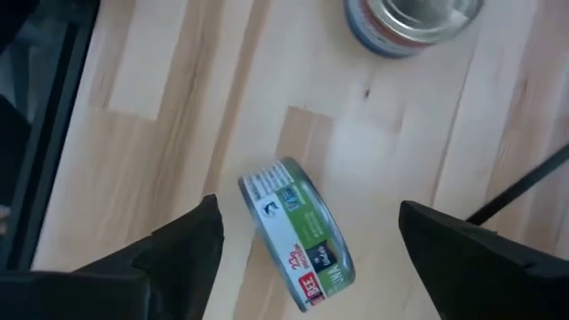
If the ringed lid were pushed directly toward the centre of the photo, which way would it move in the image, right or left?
left
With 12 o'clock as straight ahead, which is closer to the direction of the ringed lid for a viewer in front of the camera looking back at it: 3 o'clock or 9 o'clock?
9 o'clock
